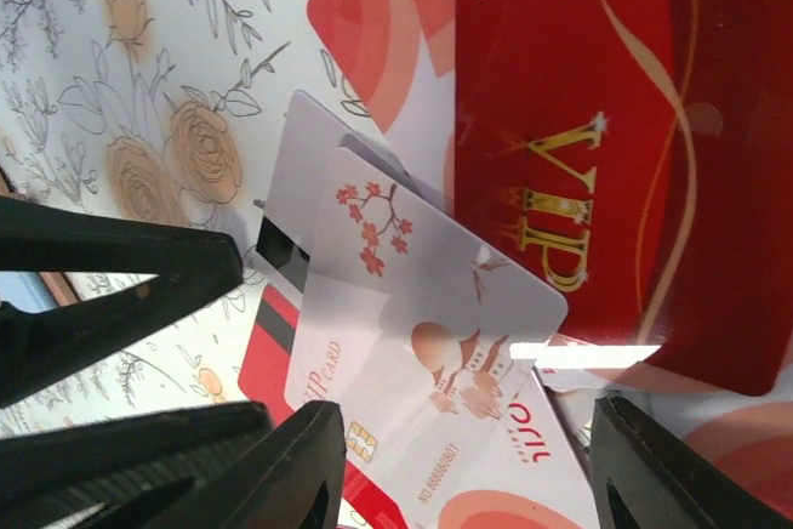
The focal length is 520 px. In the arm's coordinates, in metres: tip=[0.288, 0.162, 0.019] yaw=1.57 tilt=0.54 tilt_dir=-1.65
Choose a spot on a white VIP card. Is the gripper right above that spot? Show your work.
White VIP card: pixel (423, 305)
Spot straight below the gripper: (506, 389)
Gap right in the image ≈ -0.020 m
Gap up in the image ≈ 0.015 m
Image right, in the arm's axes = (cos(yaw), sin(yaw)) = (cos(1.57), sin(1.57)) = (0.001, 1.000)
Image up, in the arm's axes = (-sin(yaw), cos(yaw)) = (-1.000, 0.001)
Move = gap right · image right + gap up · image up = -0.020 · (0.001, 1.000) + 0.015 · (-1.000, 0.001) = (-0.015, -0.020) m
Goal = tip + move = (0.288, 0.162) + (-0.015, -0.020) = (0.273, 0.142) m
Distance to move = √((-0.015)² + (-0.020)²) = 0.025 m
Lined up (within 0.02 m)? 0.025 ≥ 0.02, so no
